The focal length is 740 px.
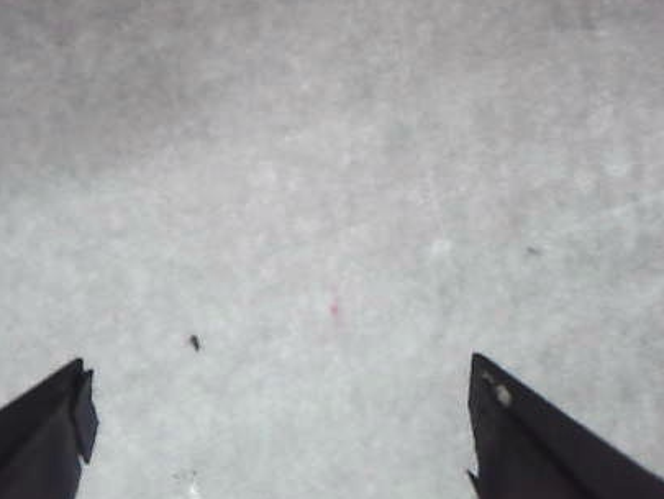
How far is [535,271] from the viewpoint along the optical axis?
0.837ft

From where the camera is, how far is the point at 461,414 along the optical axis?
25.8 centimetres

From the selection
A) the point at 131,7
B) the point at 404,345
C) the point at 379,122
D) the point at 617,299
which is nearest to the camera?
the point at 131,7

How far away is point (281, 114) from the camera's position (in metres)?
0.21

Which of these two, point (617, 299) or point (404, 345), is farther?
point (617, 299)

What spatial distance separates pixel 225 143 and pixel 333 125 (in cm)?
3.3

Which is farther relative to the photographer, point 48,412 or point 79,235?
point 79,235

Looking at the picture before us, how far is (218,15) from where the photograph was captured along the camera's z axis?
20.0cm

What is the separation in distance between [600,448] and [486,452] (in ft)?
0.07

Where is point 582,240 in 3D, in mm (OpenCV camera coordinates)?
(84, -3, 258)

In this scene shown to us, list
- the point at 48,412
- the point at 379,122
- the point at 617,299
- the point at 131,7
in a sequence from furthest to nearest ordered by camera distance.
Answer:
1. the point at 617,299
2. the point at 379,122
3. the point at 131,7
4. the point at 48,412

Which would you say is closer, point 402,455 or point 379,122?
point 379,122

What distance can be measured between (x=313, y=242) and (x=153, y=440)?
76 mm

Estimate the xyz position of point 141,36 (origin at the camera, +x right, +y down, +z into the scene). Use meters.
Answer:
(-0.051, -0.057, 0.194)

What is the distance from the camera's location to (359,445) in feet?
0.81

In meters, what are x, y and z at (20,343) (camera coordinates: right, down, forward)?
(-0.086, 0.026, 0.204)

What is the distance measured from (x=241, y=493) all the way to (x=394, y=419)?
5.4cm

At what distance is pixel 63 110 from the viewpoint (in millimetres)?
192

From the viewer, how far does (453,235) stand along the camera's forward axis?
24.1cm

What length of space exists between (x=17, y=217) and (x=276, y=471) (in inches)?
4.43

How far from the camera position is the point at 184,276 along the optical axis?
0.705 ft

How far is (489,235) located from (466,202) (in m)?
0.01

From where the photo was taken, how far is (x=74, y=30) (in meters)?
0.19
